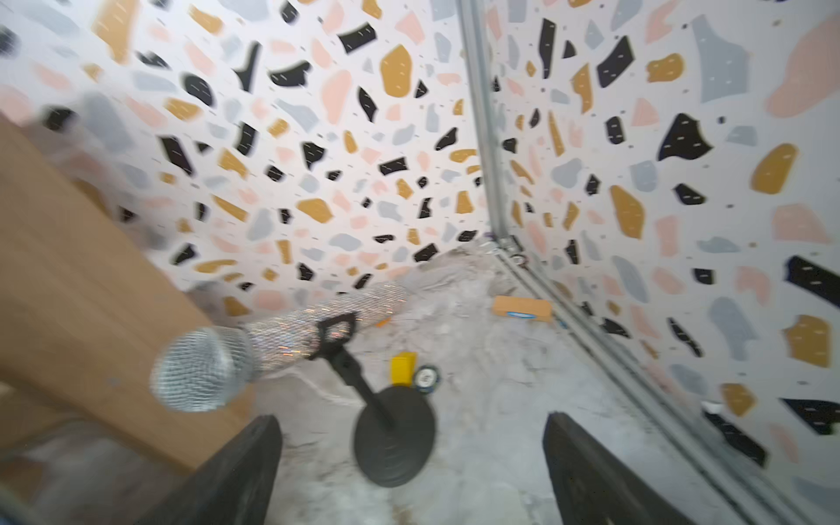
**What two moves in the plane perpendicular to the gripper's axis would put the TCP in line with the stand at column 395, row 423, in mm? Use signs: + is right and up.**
[-26, -250]

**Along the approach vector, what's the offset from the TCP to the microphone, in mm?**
71

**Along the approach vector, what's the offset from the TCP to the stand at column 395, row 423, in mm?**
185

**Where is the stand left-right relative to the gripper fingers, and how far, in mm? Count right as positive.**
-26

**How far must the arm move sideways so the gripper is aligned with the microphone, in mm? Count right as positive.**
-121

